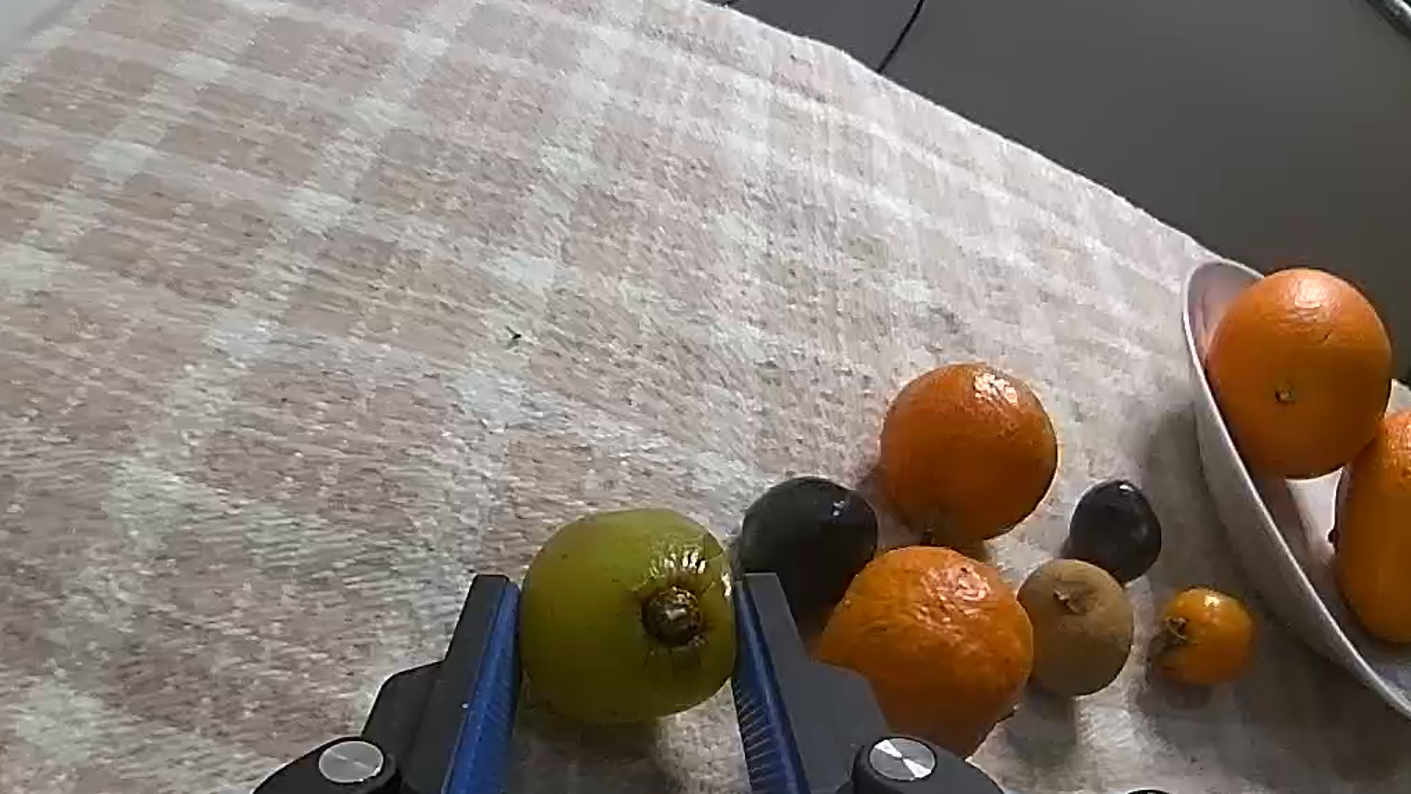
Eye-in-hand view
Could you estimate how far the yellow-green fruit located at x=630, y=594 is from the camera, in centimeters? 11.1 cm.
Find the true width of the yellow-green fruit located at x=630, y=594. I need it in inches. I'd put it at 1.2 in.
